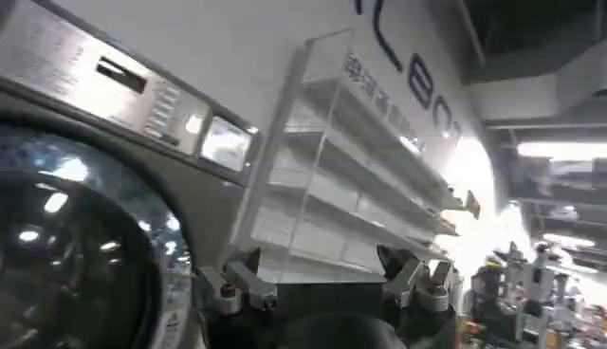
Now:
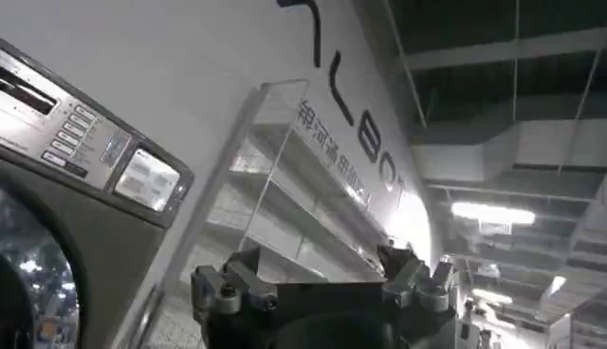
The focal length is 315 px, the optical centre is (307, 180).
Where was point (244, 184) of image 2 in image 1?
[299, 144]
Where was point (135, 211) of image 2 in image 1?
[218, 173]
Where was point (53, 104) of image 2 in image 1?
[145, 84]
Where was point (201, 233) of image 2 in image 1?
[265, 194]
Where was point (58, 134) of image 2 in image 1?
[152, 110]
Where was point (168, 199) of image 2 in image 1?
[244, 159]
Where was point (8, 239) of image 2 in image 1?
[131, 202]
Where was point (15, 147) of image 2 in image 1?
[124, 125]
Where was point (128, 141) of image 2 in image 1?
[206, 110]
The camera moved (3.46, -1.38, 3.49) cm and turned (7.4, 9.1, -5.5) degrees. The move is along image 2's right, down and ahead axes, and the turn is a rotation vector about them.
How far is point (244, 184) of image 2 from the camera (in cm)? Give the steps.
In image 1: (299, 144)
Lens distortion: small
With the camera's turn undone = (299, 144) rotated by (-7.4, -9.1, 5.5) degrees = (250, 182)
Parallax in x = 250 - 244 = 6 px, too small to triangulate
Estimated depth ≈ 191.9 cm
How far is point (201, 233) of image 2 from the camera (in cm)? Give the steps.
In image 1: (265, 194)
Lens distortion: small
With the camera's turn undone = (265, 194) rotated by (-7.4, -9.1, 5.5) degrees = (208, 230)
Parallax in x = 208 - 201 = 7 px, too small to triangulate
Estimated depth ≈ 183.4 cm
